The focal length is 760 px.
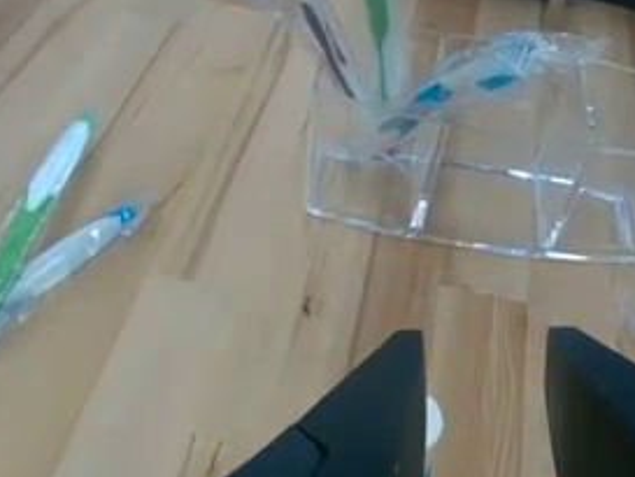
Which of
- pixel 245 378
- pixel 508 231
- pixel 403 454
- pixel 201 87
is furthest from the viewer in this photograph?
pixel 201 87

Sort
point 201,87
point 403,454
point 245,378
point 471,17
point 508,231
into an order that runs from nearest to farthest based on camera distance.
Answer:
point 403,454 < point 245,378 < point 508,231 < point 201,87 < point 471,17

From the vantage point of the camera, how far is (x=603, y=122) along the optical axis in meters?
0.45

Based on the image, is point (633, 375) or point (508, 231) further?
point (508, 231)

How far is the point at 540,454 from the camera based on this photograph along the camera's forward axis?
307mm

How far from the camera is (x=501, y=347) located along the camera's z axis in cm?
33.9

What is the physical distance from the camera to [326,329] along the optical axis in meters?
0.34

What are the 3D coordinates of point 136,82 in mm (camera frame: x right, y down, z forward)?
(-99, -87, 434)

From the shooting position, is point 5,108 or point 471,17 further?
point 471,17

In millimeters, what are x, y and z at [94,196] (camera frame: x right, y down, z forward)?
(-105, -20, 379)

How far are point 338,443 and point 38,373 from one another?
0.27 metres

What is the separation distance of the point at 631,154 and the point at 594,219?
0.07 meters

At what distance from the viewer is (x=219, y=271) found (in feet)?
1.17

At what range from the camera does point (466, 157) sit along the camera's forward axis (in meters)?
0.42

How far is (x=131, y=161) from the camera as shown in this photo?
39.6cm

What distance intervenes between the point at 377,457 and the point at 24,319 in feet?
0.97

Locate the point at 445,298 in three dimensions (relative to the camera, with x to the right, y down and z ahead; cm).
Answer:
(6.1, 2.9, 35.4)

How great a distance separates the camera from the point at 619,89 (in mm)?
468

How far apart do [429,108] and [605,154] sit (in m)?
0.17

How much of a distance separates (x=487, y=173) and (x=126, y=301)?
19.8cm

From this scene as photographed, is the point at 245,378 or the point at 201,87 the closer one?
the point at 245,378

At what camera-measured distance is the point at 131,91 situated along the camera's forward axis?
1.408ft

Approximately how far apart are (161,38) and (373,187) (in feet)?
0.55
